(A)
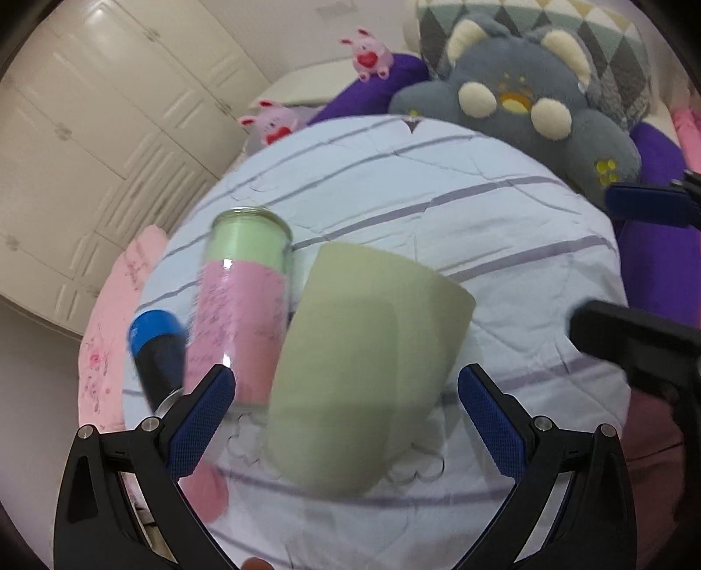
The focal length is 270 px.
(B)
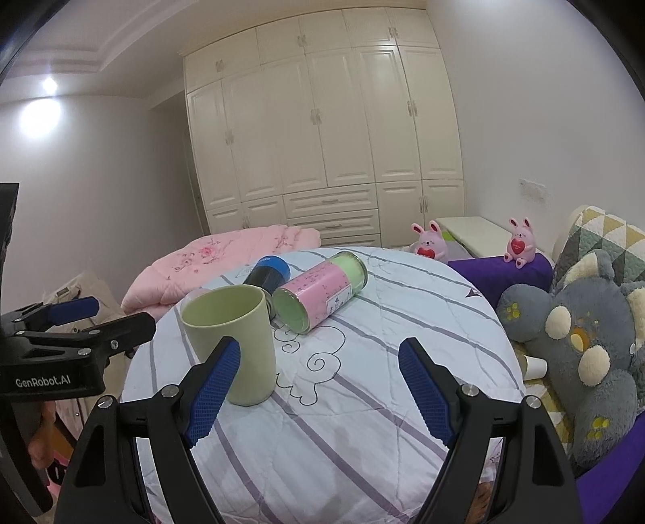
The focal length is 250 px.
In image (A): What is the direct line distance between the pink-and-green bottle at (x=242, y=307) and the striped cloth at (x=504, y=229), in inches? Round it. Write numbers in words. seven inches
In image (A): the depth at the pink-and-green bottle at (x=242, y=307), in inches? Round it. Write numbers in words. six inches
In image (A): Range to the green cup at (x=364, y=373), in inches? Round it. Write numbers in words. four inches
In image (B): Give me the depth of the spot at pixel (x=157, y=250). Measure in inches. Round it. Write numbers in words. one hundred two inches
